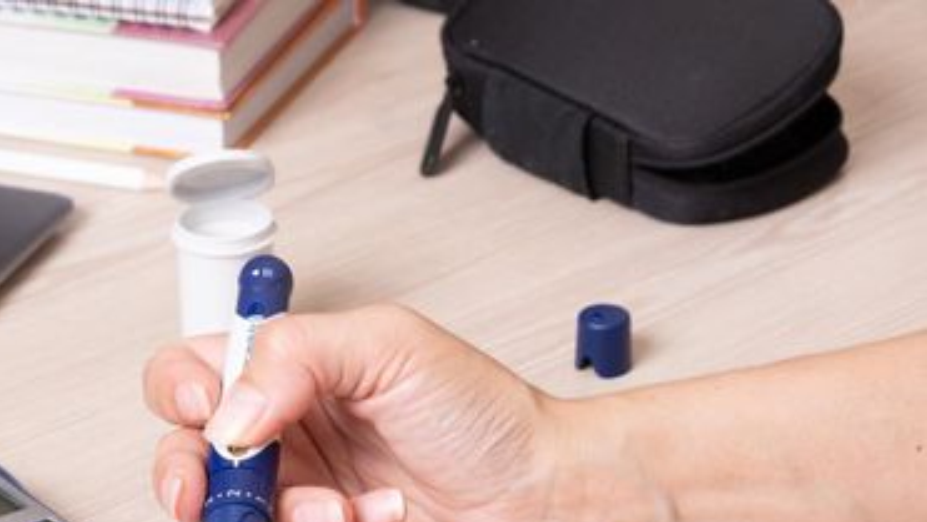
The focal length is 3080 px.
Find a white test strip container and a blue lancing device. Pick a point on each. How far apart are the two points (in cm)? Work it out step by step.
White test strip container: pixel (218, 233), depth ≈ 98.3 cm
Blue lancing device: pixel (243, 465), depth ≈ 85.2 cm
Gap in the image plane ≈ 7.3 cm
Depth gap = 98.3 − 85.2 = 13.1 cm
Straight-line distance = √(gap in the image plane² + depth gap²) = √(7.3² + 13.1²) = 15.0 cm
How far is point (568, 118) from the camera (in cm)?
104.5
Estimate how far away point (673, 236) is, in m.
1.039
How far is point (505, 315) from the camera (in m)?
0.995
